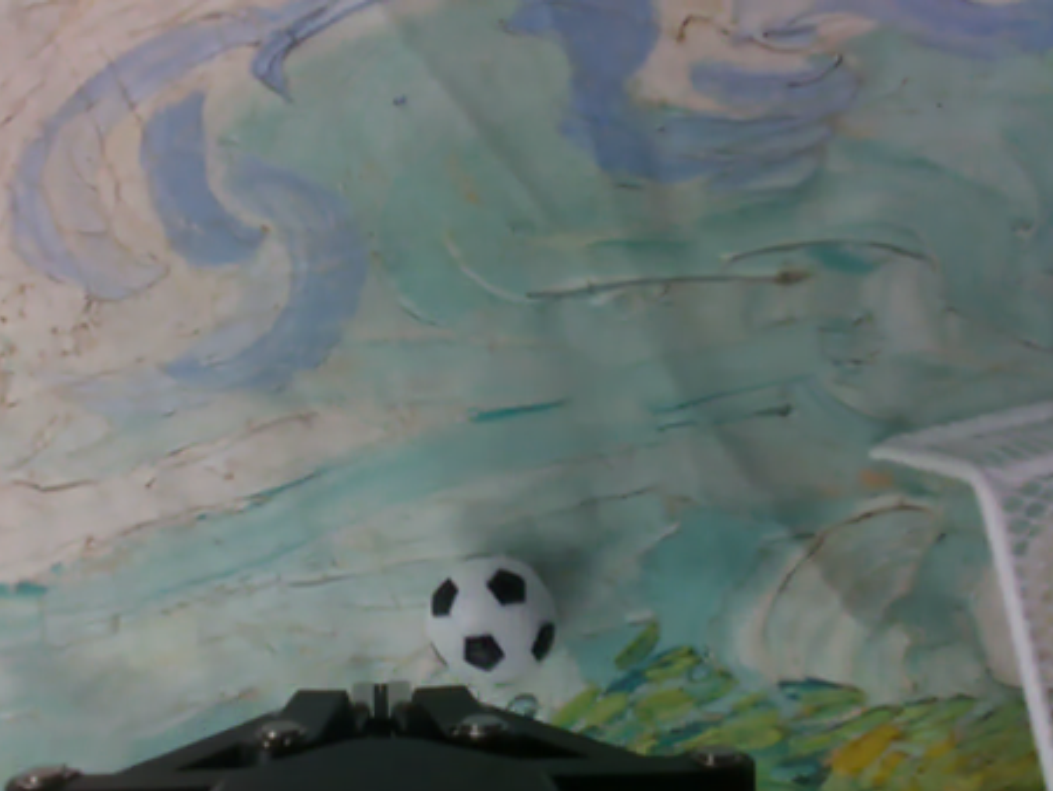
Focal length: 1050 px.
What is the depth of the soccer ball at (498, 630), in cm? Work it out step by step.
Actual size ≈ 3.2 cm
Edges: (454, 569), (528, 672)
Size in the image = √((528 - 454)² + (672 - 569)²) = 127 px
Distance from the camera = focal length × actual size / size in the image = 1050 × 3.2 / 127 = 26.5 cm
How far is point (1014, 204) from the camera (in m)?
0.288
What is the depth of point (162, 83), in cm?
29.7
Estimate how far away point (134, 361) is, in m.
0.300
